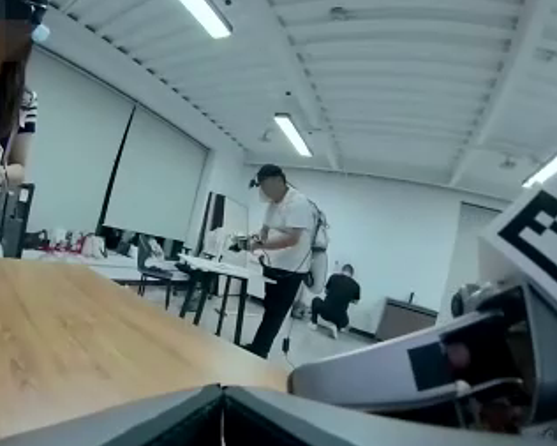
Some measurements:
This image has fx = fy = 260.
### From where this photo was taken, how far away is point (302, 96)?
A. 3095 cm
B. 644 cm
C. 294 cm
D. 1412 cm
C

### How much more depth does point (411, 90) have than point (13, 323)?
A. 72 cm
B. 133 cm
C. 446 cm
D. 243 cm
D

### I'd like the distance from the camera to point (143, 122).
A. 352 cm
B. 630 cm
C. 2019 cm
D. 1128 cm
A

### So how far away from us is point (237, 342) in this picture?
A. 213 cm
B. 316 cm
A

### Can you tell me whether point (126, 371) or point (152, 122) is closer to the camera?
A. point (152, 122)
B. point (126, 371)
B

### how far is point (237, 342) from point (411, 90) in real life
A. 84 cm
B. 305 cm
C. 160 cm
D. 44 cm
B

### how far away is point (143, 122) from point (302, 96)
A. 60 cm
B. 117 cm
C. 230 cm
C

